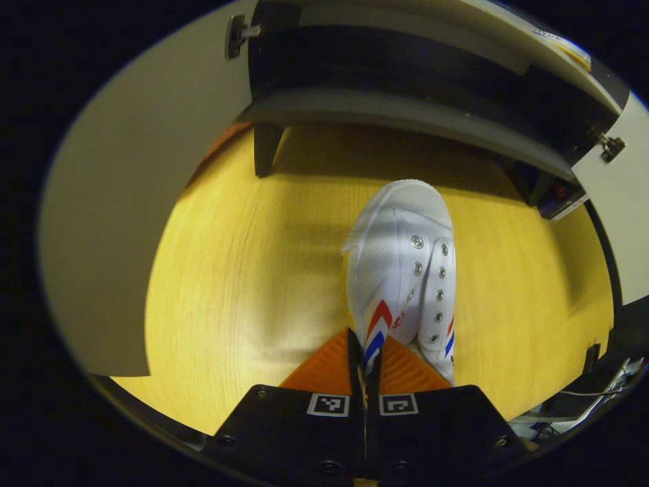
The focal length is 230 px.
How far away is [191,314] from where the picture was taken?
0.598 feet

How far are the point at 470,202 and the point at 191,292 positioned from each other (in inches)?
14.49

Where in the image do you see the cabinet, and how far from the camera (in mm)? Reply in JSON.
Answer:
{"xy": [405, 114], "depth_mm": 154}

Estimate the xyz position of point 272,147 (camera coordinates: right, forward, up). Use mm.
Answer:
(-65, 233, 126)

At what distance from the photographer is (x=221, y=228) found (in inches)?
8.99

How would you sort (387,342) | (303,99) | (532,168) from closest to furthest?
(387,342)
(303,99)
(532,168)

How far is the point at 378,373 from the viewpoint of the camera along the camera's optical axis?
0.292 feet

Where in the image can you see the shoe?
(405,269)

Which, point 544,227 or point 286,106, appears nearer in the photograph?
point 286,106

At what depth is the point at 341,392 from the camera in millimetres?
75

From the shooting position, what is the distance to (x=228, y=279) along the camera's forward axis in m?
0.20

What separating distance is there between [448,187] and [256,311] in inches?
11.65

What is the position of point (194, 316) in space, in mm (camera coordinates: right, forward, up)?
(-133, 182, -80)

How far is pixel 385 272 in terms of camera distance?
117mm

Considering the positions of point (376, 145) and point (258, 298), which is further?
point (376, 145)

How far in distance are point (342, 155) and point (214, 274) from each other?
0.23 meters

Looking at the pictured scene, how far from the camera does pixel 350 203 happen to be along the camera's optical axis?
9.74 inches

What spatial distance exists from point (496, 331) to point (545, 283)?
0.14 metres

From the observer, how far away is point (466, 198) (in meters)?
0.26
